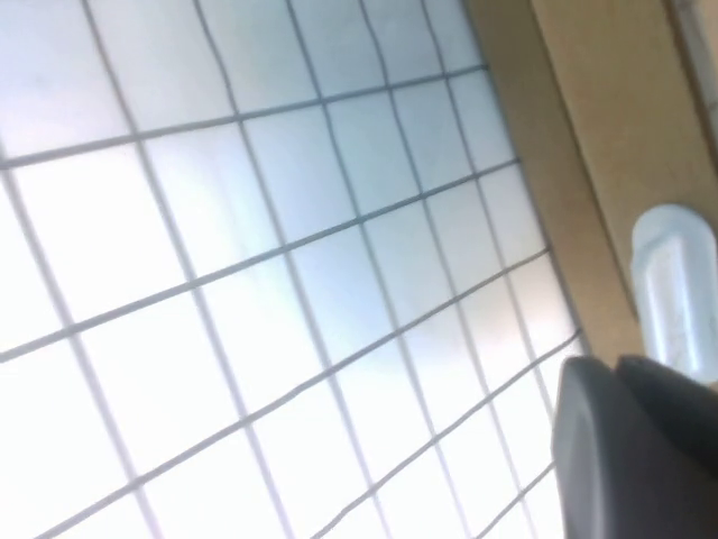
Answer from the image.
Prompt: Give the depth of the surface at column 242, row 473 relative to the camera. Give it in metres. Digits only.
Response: 0.231

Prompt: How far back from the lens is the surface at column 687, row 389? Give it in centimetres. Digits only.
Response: 10.0

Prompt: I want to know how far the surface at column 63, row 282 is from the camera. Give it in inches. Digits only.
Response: 7.9

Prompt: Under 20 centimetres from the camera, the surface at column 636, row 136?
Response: no

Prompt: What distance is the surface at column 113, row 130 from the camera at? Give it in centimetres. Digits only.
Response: 21.8

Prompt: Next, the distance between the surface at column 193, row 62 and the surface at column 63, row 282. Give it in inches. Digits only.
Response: 3.6

